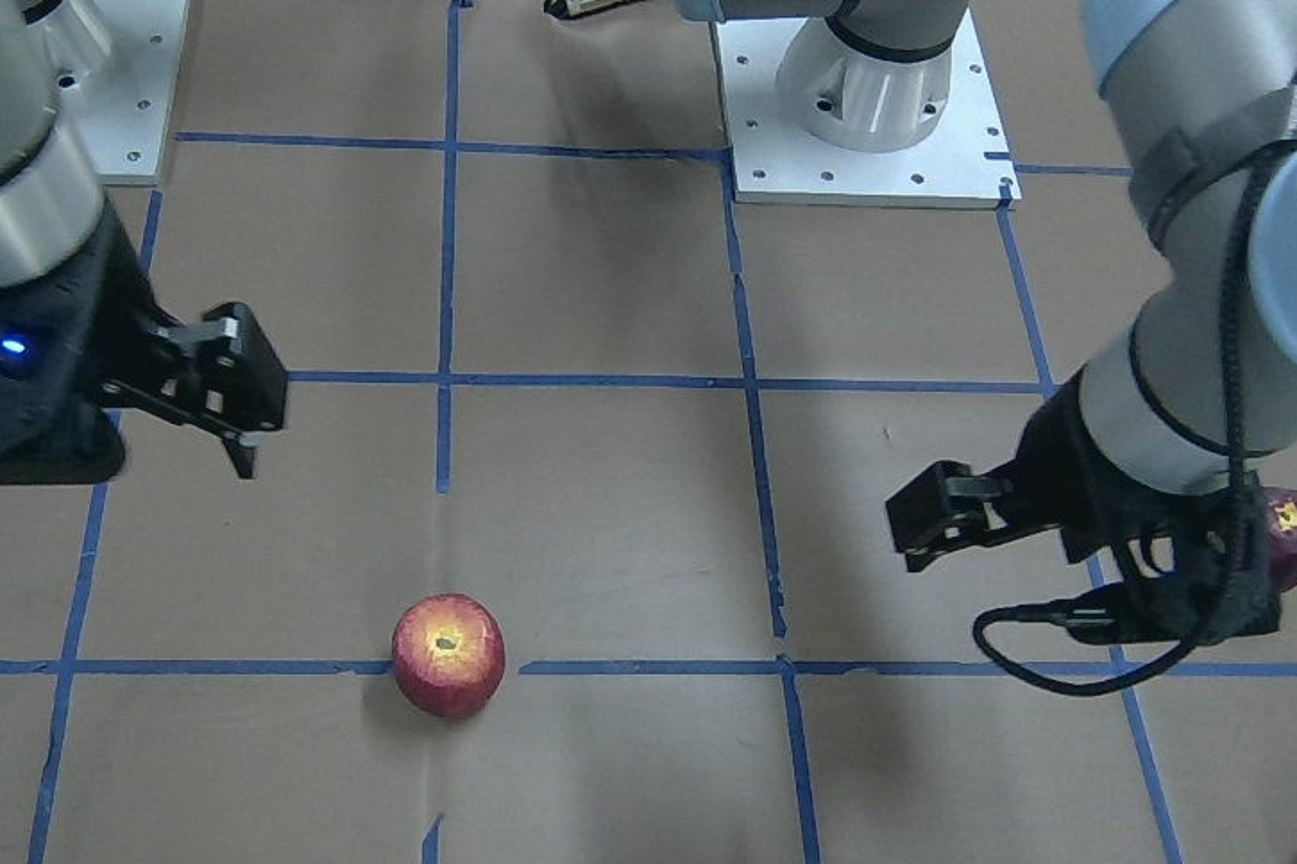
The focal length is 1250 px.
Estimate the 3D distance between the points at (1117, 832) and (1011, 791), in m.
0.070
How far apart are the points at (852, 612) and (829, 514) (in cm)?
8.3
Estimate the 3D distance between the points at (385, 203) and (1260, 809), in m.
0.791
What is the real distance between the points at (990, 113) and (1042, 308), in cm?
21.4
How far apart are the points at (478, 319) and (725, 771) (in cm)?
40.4
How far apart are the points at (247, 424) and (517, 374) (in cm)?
44.6
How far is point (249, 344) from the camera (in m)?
0.511
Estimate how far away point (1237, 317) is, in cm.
42.0
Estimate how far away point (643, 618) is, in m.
0.875
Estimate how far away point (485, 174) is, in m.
1.082
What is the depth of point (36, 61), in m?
0.385
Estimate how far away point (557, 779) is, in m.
0.820
